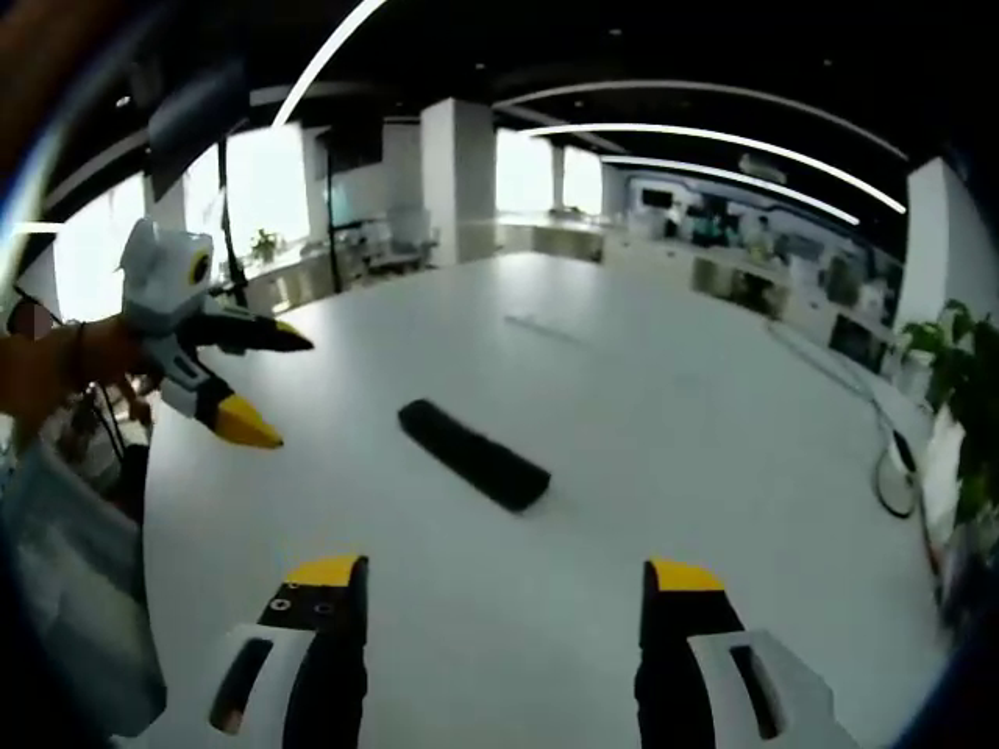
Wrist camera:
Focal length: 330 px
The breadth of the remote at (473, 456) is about 3.8 cm.
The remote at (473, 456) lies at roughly 25.0 cm from the camera.
